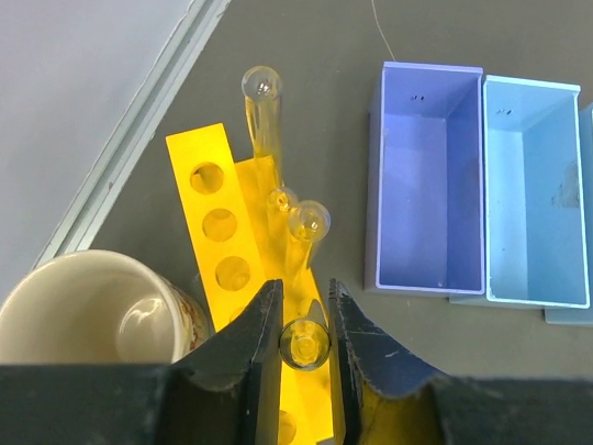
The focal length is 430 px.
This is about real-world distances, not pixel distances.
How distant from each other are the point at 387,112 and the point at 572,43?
0.683 feet

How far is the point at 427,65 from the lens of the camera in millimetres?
317

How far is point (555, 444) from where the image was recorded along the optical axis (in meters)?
0.03

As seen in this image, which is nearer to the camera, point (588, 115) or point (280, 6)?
point (588, 115)

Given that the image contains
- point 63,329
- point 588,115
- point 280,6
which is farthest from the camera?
point 280,6

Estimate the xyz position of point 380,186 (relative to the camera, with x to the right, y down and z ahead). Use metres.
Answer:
(0.060, -0.026, 0.306)

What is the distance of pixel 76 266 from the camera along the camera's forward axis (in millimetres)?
225

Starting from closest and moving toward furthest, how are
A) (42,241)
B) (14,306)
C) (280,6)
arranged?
1. (14,306)
2. (42,241)
3. (280,6)

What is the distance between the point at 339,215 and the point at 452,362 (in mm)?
153

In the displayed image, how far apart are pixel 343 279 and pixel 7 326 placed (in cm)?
23.4

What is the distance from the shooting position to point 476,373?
0.03m

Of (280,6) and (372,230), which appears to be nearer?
(372,230)

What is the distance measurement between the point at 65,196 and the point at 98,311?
6.14 inches

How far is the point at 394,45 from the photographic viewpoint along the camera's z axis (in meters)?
0.41

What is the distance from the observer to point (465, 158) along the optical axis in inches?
13.19

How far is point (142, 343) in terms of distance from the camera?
1.091ft

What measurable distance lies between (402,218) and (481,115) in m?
0.10

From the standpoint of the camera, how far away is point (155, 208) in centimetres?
36.7

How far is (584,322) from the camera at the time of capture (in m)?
0.31

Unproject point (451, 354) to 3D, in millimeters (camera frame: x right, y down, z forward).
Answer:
(128, 108, 346)

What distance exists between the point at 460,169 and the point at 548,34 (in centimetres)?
19.8

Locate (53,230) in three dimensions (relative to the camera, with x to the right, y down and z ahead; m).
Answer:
(-0.227, 0.007, 0.400)

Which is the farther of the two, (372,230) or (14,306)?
(372,230)
